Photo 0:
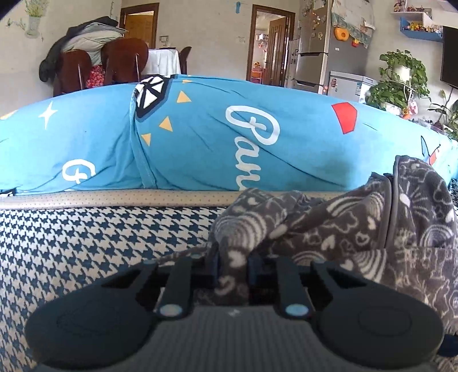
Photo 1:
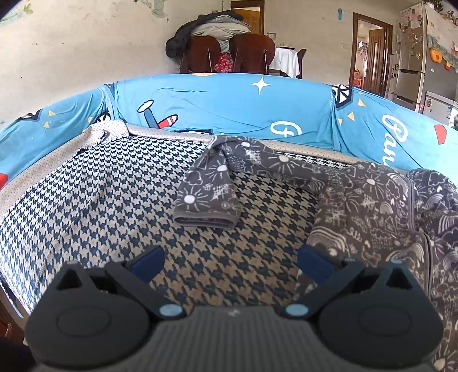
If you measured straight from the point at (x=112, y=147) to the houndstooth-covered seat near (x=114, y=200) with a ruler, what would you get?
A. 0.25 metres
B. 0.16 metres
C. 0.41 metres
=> A
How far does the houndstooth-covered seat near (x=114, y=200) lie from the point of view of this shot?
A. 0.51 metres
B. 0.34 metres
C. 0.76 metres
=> B
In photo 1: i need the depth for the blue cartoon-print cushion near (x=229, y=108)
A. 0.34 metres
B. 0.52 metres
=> B
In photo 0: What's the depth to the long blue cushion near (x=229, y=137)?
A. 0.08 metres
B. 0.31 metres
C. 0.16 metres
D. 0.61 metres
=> B
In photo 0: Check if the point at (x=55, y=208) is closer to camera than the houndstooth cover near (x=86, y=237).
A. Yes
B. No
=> B
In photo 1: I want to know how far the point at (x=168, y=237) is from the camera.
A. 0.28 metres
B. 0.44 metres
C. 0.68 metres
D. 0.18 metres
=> A
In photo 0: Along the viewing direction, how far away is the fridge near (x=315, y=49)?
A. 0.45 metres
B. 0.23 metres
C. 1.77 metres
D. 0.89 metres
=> C
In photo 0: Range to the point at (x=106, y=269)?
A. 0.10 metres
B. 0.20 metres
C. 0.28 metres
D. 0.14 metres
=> B
